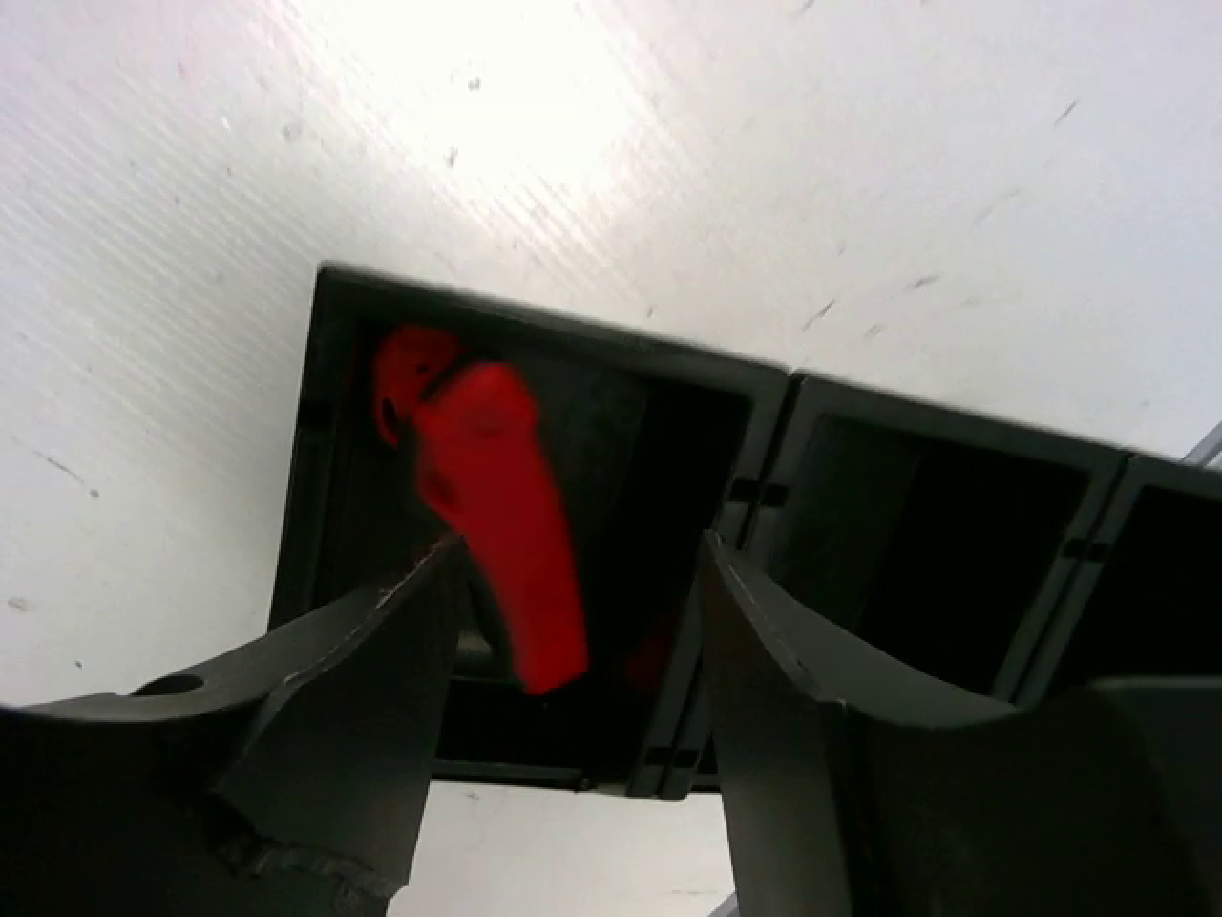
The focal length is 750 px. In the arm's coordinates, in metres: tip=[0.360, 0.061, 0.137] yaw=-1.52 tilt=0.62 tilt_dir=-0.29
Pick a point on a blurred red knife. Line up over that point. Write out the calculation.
Blurred red knife: pixel (493, 501)
Spot straight below the gripper: (539, 470)
Error right in the image ≈ -0.012 m
Error up in the image ≈ -0.007 m
Image right, in the arm's axes = (cos(yaw), sin(yaw)) = (cos(-1.52), sin(-1.52)) = (0.051, -0.999)
Image up, in the arm's axes = (-sin(yaw), cos(yaw)) = (0.999, 0.051)
Move = error right · image right + error up · image up = -0.012 · (0.051, -0.999) + (-0.007) · (0.999, 0.051) = (-0.008, 0.012) m
New position = tip + move = (0.360, 0.061) + (-0.008, 0.012) = (0.352, 0.073) m
Length of the move = √((-0.008)² + 0.012²) = 0.014 m
Lined up before the move (within 0.02 m)? 0.014 < 0.02, so yes
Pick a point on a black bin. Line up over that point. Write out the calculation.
Black bin: pixel (545, 342)
Spot straight below the gripper: (539, 470)
Error right in the image ≈ 0.000 m
Error up in the image ≈ 0.036 m
Image right, in the arm's axes = (cos(yaw), sin(yaw)) = (cos(-1.52), sin(-1.52)) = (0.051, -0.999)
Image up, in the arm's axes = (-sin(yaw), cos(yaw)) = (0.999, 0.051)
Move = error right · image right + error up · image up = 0.000 · (0.051, -0.999) + 0.036 · (0.999, 0.051) = (0.036, 0.002) m
New position = tip + move = (0.360, 0.061) + (0.036, 0.002) = (0.396, 0.063) m
Length of the move = √(0.036² + 0.002²) = 0.036 m
Lined up before the move (within 0.02 m)? 0.036 ≥ 0.02, so no
